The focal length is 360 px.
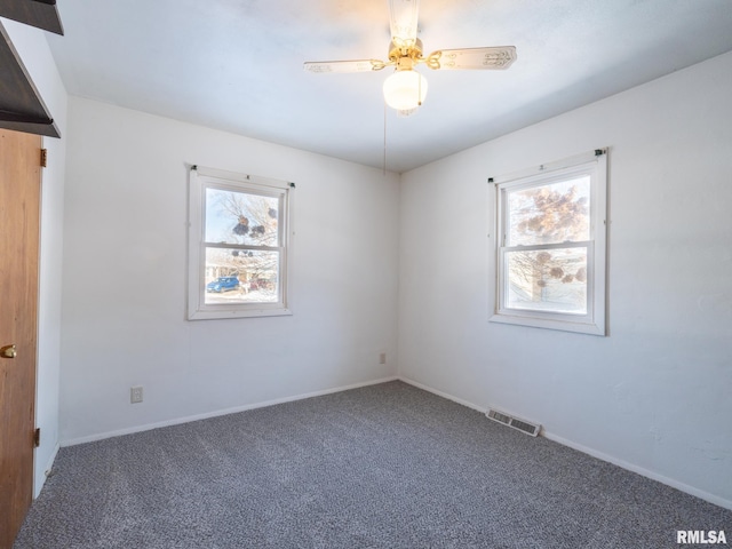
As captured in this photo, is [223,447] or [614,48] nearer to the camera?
[614,48]

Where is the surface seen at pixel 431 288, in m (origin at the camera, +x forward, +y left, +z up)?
(4.04, -0.74, -0.16)

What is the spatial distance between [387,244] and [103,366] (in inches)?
119

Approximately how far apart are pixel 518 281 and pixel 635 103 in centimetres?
154

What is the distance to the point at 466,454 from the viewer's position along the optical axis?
262 centimetres

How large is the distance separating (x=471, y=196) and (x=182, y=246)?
2.74 meters

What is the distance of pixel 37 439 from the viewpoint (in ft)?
6.77

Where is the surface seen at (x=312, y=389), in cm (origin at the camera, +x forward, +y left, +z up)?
(382, 56, -122)

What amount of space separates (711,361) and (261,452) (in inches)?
116

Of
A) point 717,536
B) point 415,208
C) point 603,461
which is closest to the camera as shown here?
point 717,536

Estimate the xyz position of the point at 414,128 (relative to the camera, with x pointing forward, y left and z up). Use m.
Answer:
(3.20, -0.43, 1.29)

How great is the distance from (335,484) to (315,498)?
0.18m

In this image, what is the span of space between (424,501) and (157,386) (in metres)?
2.28

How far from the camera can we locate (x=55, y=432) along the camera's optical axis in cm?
251

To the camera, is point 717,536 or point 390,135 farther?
point 390,135

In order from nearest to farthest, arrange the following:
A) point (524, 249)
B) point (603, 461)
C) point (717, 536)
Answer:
1. point (717, 536)
2. point (603, 461)
3. point (524, 249)

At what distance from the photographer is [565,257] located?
2902 mm

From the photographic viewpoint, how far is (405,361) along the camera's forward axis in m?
4.40

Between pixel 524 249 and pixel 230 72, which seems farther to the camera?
pixel 524 249

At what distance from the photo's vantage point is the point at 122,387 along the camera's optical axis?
2832 millimetres

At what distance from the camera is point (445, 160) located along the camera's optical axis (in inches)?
154

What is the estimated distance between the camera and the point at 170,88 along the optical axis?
2.56 metres

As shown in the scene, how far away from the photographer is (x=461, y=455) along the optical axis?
102 inches
